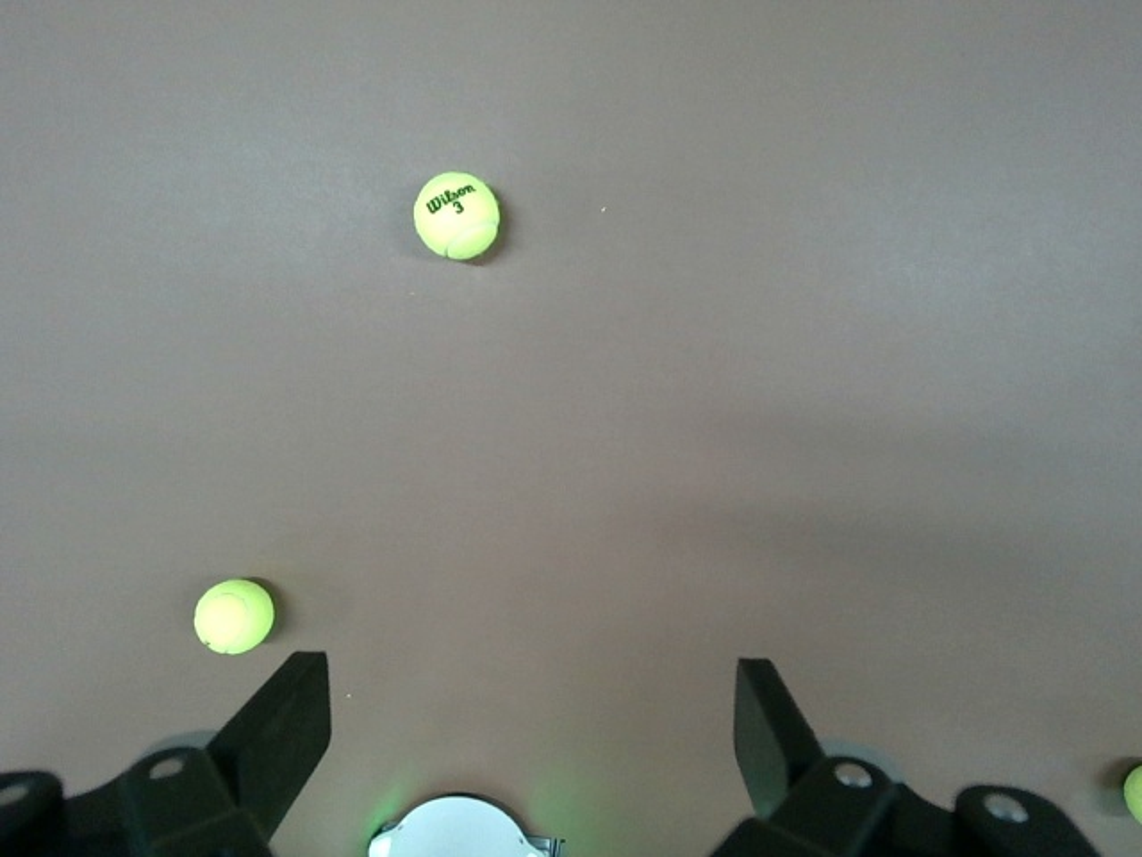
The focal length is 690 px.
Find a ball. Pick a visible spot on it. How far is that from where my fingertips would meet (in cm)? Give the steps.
Where the fingertips would meet: at (533, 697), depth ~ 16.4 cm
Ball: at (457, 209), depth ~ 54.3 cm
Forward = object depth - fingertip depth = 54.3 - 16.4 = 37.9 cm
Right of the fingertips ~ -8.3 cm
Down from the fingertips ~ -24.0 cm
Straight-line distance = sqrt(forward**2 + right**2 + down**2) = sqrt(37.9**2 + (-8.3)**2 + (-24.0)**2) = 45.6 cm
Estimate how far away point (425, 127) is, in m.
0.589
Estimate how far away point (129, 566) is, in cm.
67.2
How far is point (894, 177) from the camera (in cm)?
59.3
